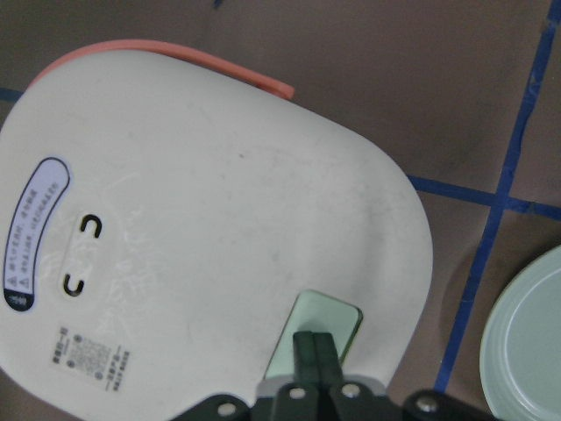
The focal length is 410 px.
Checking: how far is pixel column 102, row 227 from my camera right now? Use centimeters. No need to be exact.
15 centimeters
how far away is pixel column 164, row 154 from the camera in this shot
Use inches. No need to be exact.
6 inches
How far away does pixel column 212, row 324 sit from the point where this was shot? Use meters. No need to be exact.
0.15 meters
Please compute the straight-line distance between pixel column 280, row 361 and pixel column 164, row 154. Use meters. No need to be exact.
0.09 meters
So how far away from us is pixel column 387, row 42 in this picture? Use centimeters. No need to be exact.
31 centimeters
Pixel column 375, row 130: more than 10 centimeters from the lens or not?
yes
